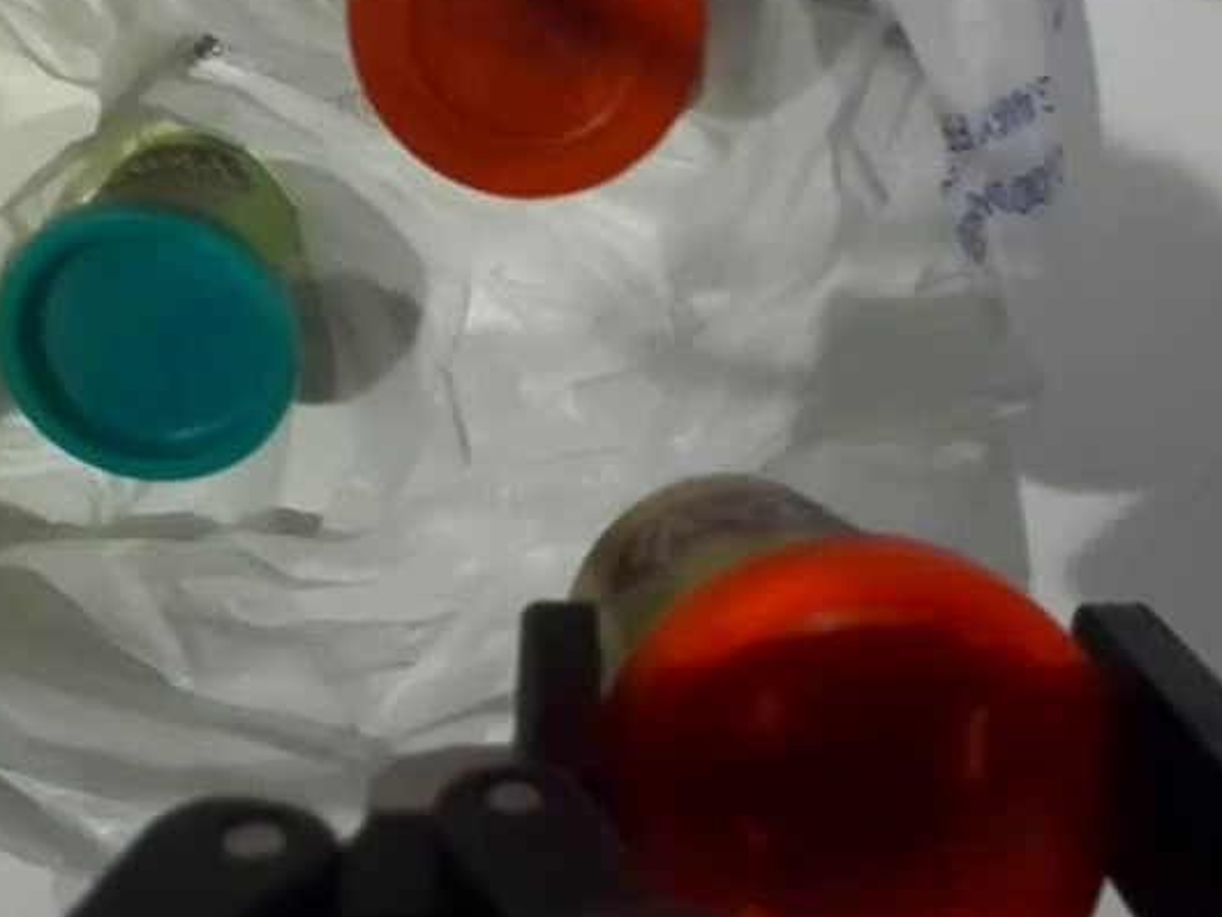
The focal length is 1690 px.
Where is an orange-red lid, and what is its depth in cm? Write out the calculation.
Pixel: (532, 17)
Opposite edges: (349, 15), (705, 15)
Apparent span = 705 - 349 = 356 px
Physical span: about 4.3 cm
Depth = focal length * physical span / apparent span = 1690 * 4.3 / 356 = 20.4 cm
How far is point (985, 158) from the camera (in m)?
0.258
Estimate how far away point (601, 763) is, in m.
0.135
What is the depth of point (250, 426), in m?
0.291
